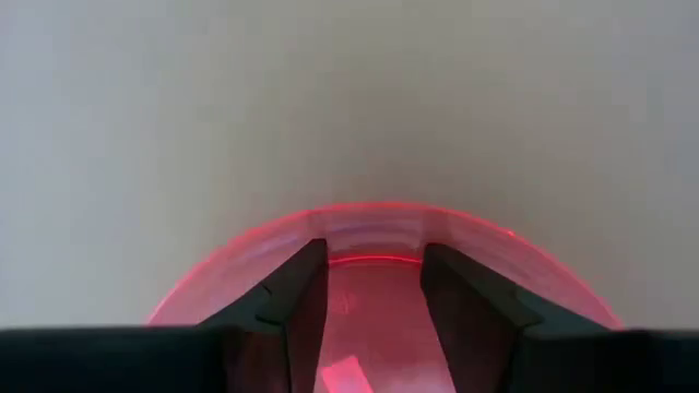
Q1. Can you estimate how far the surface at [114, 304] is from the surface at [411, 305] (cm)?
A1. 10.0

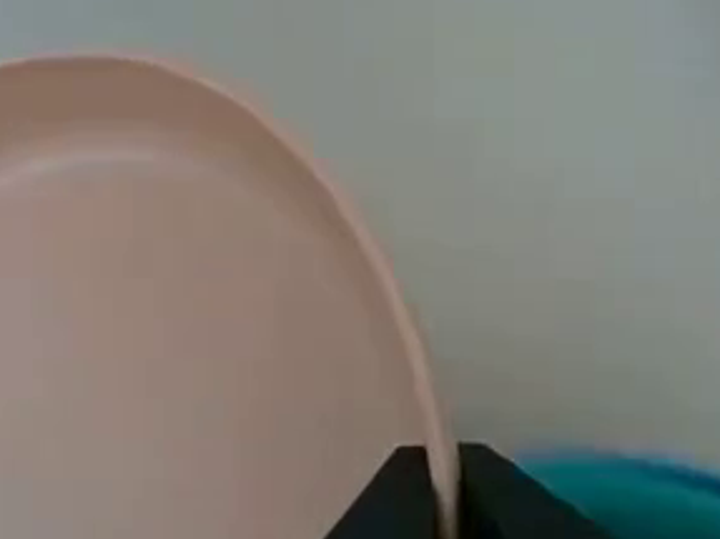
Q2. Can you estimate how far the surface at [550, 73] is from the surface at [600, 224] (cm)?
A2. 6.1

